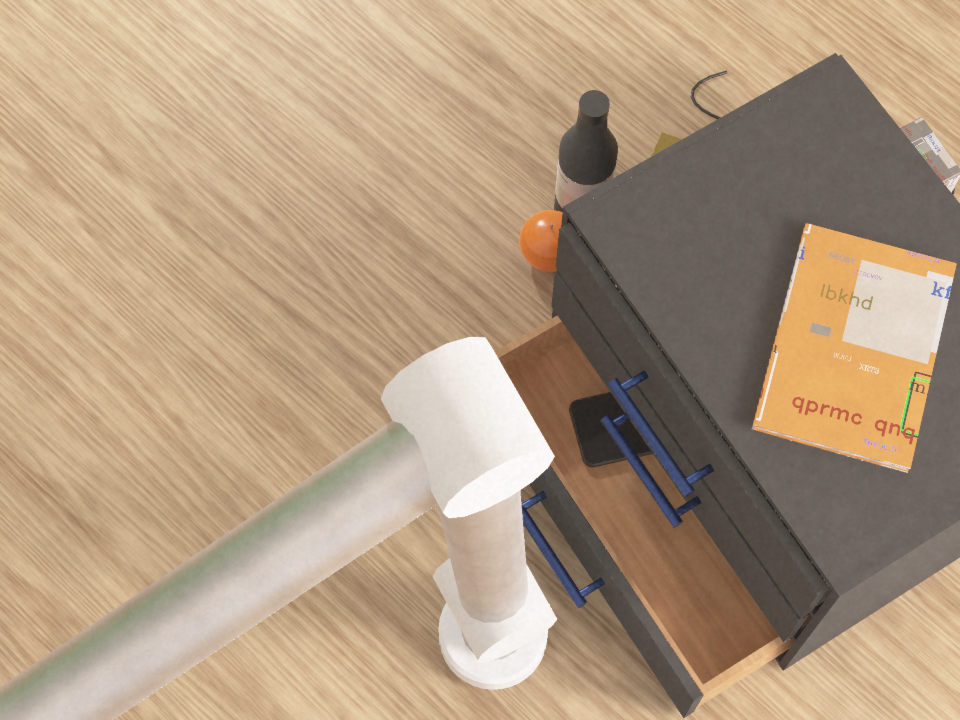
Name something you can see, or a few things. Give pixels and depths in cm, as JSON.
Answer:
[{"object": "bottle", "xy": [586, 151], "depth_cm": 183.3}]

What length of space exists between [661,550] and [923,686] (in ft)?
0.948

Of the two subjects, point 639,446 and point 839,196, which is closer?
point 839,196

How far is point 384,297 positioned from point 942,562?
638mm

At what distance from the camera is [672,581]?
6.011ft

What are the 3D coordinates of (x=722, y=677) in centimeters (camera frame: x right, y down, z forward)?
(22.9, 30.0, 172.8)

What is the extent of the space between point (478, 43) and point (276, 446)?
0.526m

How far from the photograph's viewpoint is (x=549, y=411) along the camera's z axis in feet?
6.227

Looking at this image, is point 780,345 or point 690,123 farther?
point 690,123

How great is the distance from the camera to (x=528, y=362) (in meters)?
1.912

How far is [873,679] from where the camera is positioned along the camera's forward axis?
180.8 cm

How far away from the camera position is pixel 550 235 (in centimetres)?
191.8

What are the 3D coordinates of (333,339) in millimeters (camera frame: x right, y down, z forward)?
(-155, -22, 1939)

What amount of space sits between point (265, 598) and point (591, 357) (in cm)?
66.7

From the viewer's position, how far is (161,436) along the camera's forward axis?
1.898m

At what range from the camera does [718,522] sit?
1.699 m

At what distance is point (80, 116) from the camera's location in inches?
80.15
